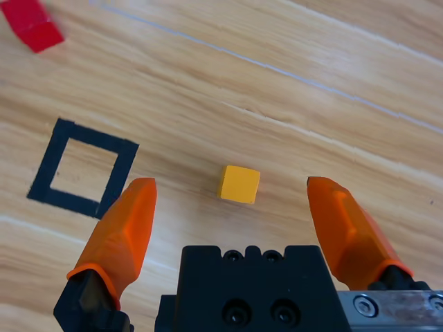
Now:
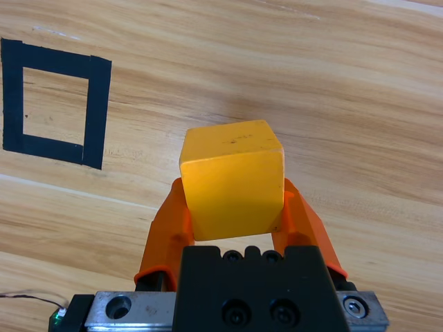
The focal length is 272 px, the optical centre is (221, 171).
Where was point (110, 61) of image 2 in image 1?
[138, 145]
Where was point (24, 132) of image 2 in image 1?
[51, 186]
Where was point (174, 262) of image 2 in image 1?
on the gripper
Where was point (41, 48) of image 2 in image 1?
[87, 128]
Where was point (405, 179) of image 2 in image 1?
hidden
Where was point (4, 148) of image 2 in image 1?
[27, 196]
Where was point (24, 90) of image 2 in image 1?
[63, 154]
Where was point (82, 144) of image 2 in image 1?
[99, 201]
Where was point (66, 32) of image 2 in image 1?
[110, 121]
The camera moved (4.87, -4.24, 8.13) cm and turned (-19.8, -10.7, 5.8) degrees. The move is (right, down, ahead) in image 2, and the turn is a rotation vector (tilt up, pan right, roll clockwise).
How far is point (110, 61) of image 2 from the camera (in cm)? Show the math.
In image 1: (138, 145)
Lens distortion: small
Corrected for the turn = (138, 145) rotated by (19.8, 10.7, -5.8) degrees = (179, 53)
Parallax in x = 179 - 110 = 69 px
Pixels from centre = 179 - 221 = -42 px
Depth = (focal length × move right - pixels from centre × move ahead) / parallax = (272 × 4.87 - (-42) × 8.13) / 69 = (1324.64 - (-341.46)) / 69 = 1666.1 / 69 = 24.1 cm
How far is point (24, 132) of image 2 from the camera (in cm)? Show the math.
In image 1: (51, 186)
Lens distortion: small
Corrected for the turn = (51, 186) rotated by (19.8, 10.7, -5.8) degrees = (109, 107)
Parallax in x = 109 - 24 = 85 px
Pixels from centre = 109 - 221 = -112 px
Depth = (focal length × move right - pixels from centre × move ahead) / parallax = (272 × 4.87 - (-112) × 8.13) / 85 = (1324.64 - (-910.56)) / 85 = 2235.2 / 85 = 26.3 cm
